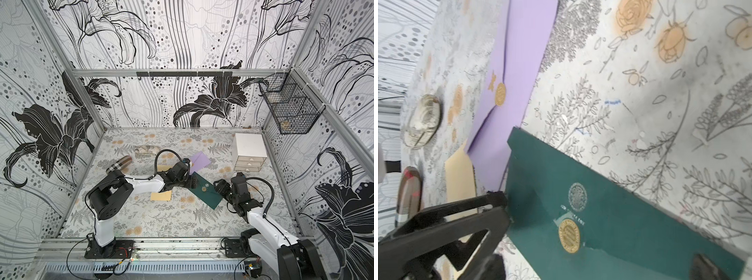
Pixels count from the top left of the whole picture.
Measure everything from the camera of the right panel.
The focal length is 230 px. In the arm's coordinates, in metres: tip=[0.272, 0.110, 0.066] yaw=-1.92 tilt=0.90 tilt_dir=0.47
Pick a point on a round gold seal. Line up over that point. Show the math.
Round gold seal: pixel (570, 236)
Going straight down, the gripper lands at: (659, 237)
Offset right in the image ~ -0.077 m
Offset up in the image ~ -0.014 m
Image right, in the arm's axes = (cos(yaw), sin(yaw)) = (cos(-1.92), sin(-1.92)) = (-0.342, -0.940)
Image up, in the arm's axes = (-sin(yaw), cos(yaw)) = (0.940, -0.342)
Move = offset right * image right + offset up * image up = -0.077 * (-0.342, -0.940) + (-0.014) * (0.940, -0.342) = (0.013, 0.077) m
Target = tip + move = (0.272, 0.110) + (0.013, 0.077) = (0.285, 0.187) m
Length of the move = sqrt(0.013**2 + 0.077**2) = 0.078 m
Lined up already (within 0.02 m)? 0.078 >= 0.02, so no
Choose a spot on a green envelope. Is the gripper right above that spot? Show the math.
Green envelope: pixel (620, 268)
Going straight down, the gripper lands at: (659, 237)
Offset right in the image ~ -0.029 m
Offset up in the image ~ -0.023 m
Image right, in the arm's axes = (cos(yaw), sin(yaw)) = (cos(-1.92), sin(-1.92)) = (-0.342, -0.940)
Image up, in the arm's axes = (-sin(yaw), cos(yaw)) = (0.940, -0.342)
Move = offset right * image right + offset up * image up = -0.029 * (-0.342, -0.940) + (-0.023) * (0.940, -0.342) = (-0.012, 0.035) m
Target = tip + move = (0.272, 0.110) + (-0.012, 0.035) = (0.260, 0.145) m
Length of the move = sqrt((-0.012)**2 + 0.035**2) = 0.037 m
Lined up (within 0.02 m)? 0.037 >= 0.02, so no
